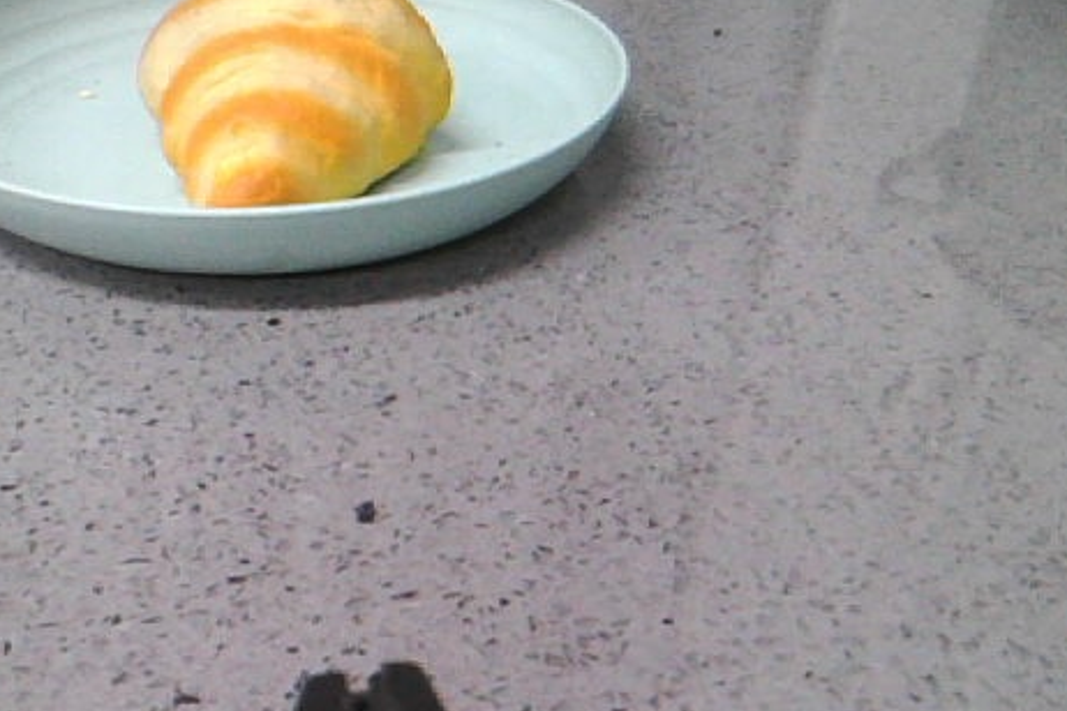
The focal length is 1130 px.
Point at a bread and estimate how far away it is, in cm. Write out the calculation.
Pixel: (294, 79)
Opposite edges: (162, 133), (430, 31)
Apparent span = √((430 − 162)² + (133 − 31)²) = 287 px
True span ≈ 7.6 cm
Distance = focal length × true span / apparent span = 1130 × 7.6 / 287 = 29.9 cm
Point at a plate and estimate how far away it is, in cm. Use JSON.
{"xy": [10, 95], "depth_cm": 34.6}
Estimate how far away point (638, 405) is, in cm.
22.9
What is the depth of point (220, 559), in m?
0.194
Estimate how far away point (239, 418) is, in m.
0.226
